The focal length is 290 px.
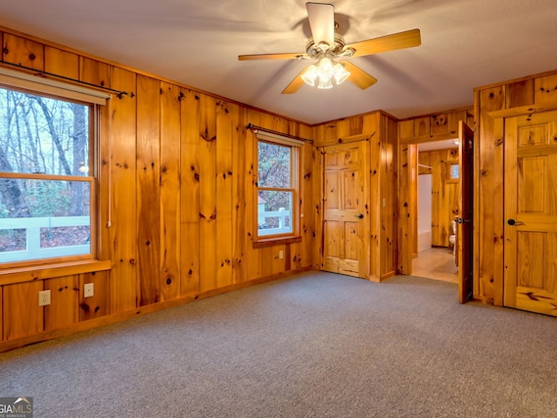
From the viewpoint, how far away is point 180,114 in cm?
324

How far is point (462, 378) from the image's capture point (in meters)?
1.81

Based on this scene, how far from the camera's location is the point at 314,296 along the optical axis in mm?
3469

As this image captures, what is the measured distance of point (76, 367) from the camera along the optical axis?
2.00m

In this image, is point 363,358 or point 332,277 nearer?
point 363,358

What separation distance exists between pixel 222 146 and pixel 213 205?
74 centimetres

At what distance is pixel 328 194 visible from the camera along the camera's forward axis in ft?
15.4

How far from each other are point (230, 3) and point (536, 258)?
362cm

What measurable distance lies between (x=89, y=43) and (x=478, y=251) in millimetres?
4331

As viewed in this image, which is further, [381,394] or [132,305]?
[132,305]

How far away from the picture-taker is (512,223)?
304cm

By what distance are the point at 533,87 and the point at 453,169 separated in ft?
14.4

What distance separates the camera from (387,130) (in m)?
4.27

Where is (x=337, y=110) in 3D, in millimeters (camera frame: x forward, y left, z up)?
(4086, -829, 1390)

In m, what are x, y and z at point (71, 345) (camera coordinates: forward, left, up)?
(2.32, 1.62, -1.07)

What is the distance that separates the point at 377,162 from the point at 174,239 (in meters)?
2.88

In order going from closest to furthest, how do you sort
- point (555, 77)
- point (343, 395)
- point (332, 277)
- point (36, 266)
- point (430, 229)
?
point (343, 395), point (36, 266), point (555, 77), point (332, 277), point (430, 229)

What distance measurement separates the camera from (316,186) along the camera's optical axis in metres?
4.83

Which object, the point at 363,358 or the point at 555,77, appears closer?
the point at 363,358

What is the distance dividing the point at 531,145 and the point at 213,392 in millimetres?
3641

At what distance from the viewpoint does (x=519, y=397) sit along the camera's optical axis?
1630 millimetres

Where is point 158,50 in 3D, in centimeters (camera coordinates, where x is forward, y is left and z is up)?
(252, 103, 136)

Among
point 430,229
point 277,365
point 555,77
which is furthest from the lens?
point 430,229
